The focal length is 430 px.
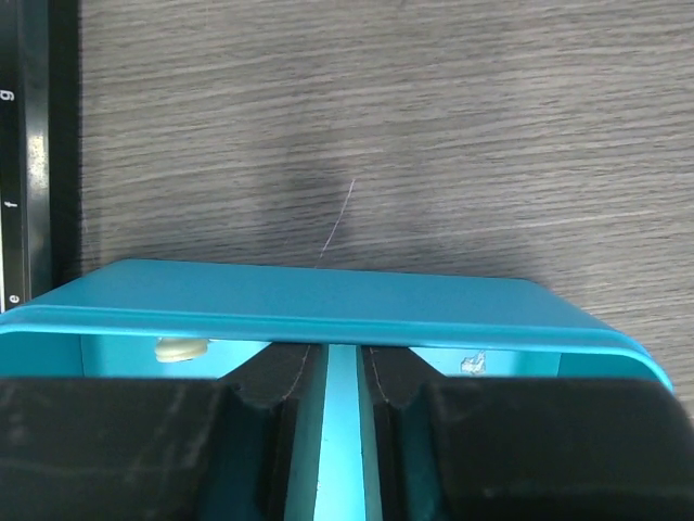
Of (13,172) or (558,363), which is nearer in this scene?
(13,172)

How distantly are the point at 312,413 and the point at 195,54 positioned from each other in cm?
12.0

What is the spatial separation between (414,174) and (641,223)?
88mm

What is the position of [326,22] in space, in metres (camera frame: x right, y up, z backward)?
(-0.007, 0.078, -0.138)

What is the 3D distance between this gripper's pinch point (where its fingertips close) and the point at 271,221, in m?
0.040

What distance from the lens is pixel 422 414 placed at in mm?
39

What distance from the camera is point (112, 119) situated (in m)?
0.142

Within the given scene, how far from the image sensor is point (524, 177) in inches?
5.97

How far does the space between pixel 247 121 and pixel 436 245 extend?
0.261ft

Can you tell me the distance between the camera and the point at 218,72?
0.140 m

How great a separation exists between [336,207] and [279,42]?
0.189 feet

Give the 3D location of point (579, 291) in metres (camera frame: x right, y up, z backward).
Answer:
(0.089, -0.012, -0.162)

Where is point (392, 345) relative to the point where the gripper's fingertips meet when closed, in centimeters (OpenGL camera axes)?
(1.3, -0.2, 4.8)

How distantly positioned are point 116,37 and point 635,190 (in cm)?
18.8

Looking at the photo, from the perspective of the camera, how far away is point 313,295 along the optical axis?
12.2 cm

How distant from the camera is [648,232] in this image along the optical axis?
0.519 feet

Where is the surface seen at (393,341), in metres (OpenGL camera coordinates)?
(0.010, -0.019, -0.101)

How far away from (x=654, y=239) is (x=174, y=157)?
0.178m

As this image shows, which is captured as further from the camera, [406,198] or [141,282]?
[406,198]

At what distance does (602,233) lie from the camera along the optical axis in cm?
15.7

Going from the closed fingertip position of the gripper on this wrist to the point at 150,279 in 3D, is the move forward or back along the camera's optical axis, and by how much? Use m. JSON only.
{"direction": "back", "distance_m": 0.022}

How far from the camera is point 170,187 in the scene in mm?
148

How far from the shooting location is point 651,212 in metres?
0.156

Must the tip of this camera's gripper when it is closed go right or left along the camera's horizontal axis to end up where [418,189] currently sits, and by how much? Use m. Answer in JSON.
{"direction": "right", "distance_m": 0.027}
